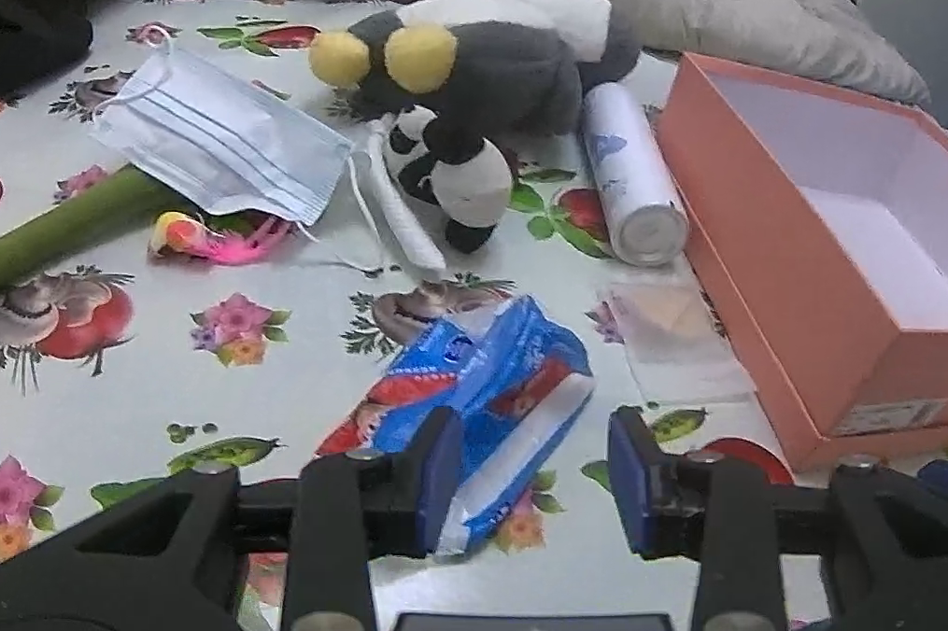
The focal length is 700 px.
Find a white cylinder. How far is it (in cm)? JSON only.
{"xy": [631, 171], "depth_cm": 53.1}
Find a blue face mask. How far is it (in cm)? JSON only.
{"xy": [220, 133], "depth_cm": 43.6}
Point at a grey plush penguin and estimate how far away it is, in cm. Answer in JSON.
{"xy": [501, 59], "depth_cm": 50.3}
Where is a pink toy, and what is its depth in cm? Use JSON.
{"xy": [211, 241], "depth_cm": 41.5}
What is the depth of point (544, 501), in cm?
34.5
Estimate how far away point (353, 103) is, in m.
0.59
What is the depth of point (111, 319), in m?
0.35
